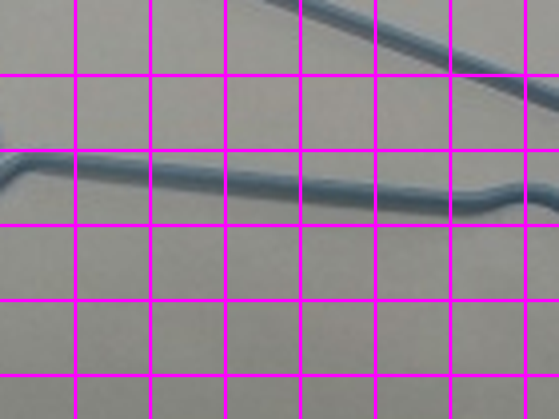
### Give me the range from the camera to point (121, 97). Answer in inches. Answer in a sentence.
The depth is 10.6 in.

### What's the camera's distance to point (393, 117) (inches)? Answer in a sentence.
I'd say 10.2 in.

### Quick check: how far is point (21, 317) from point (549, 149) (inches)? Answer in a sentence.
The distance is about 6.0 in.

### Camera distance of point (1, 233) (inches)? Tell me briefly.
Around 9.3 in.

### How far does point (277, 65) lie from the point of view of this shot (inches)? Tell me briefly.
Around 10.8 in.

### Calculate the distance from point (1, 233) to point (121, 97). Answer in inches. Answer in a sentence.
That's roughly 2.3 in.

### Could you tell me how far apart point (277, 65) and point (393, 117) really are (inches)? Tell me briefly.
approx 1.6 in

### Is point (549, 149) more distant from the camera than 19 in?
no

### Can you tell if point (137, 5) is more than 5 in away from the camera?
yes

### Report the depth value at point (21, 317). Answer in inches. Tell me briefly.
Approximately 8.7 in.

